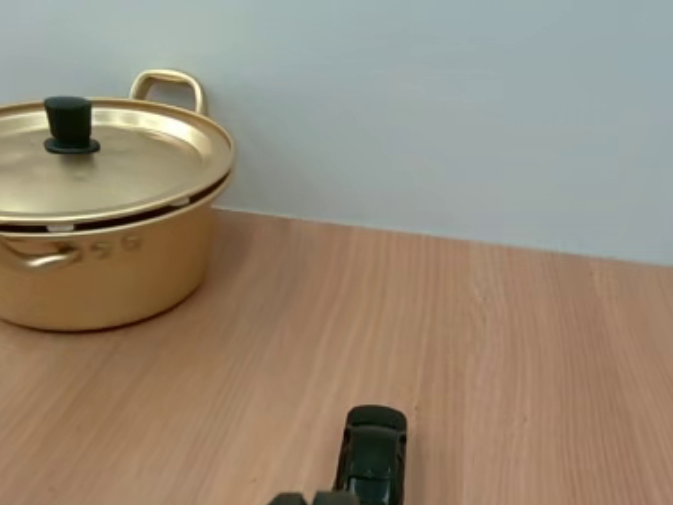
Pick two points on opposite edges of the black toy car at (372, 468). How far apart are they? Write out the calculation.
Real size: about 2.7 cm
Opposite edges: (336, 466), (402, 470)
Apparent size = sqrt((402 - 336)^2 + (470 - 466)^2) = 66 px
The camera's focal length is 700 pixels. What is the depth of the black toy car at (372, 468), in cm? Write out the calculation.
Depth = focal length * real size / apparent size = 700 * 2.7 / 66 = 28.6 cm
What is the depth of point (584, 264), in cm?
47.4
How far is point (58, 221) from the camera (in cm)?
30.2
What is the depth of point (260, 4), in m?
0.411
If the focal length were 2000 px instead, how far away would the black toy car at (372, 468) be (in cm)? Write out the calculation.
Depth = focal length * real size / apparent size = 2000 * 2.7 / 66 = 81.8 cm
